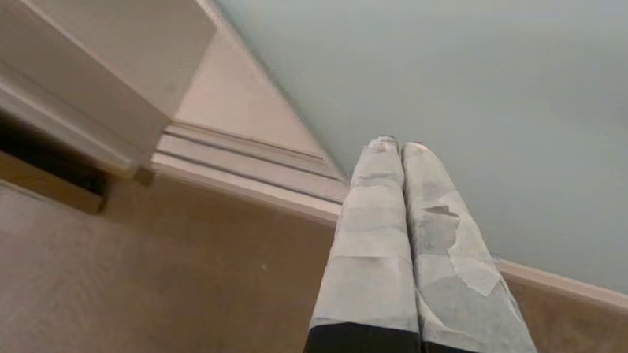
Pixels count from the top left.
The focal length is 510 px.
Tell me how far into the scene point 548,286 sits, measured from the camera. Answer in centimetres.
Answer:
I'd say 79.1 centimetres.
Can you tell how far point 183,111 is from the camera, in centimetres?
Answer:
It's 109.1 centimetres away.
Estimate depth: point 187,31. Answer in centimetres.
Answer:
Its depth is about 104.7 centimetres.
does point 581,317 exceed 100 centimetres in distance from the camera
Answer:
no
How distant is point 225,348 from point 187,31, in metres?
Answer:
Approximately 0.629 metres.
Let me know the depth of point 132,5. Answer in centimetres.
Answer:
Point 132,5 sits about 91.6 centimetres away.
